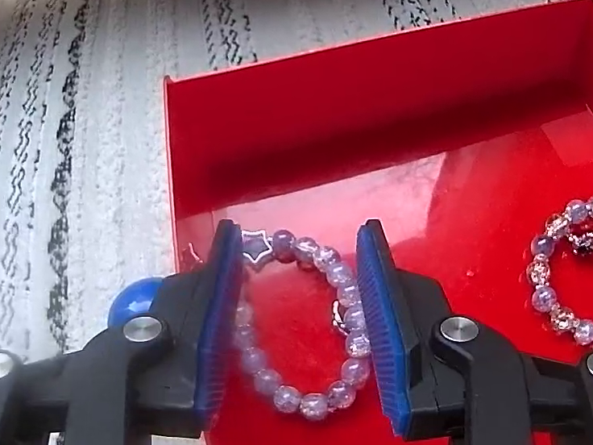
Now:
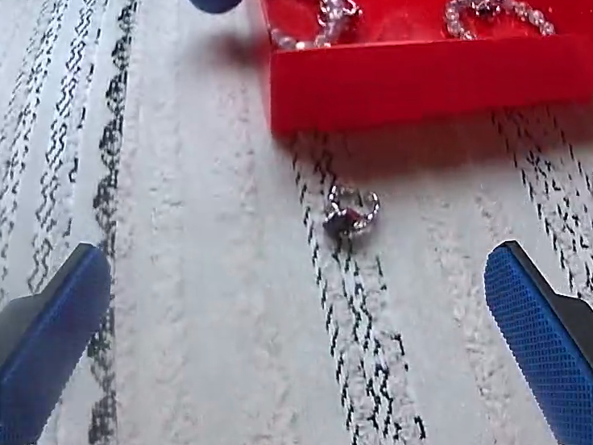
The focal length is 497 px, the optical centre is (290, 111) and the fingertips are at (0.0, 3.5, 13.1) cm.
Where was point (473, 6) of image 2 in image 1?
[570, 241]
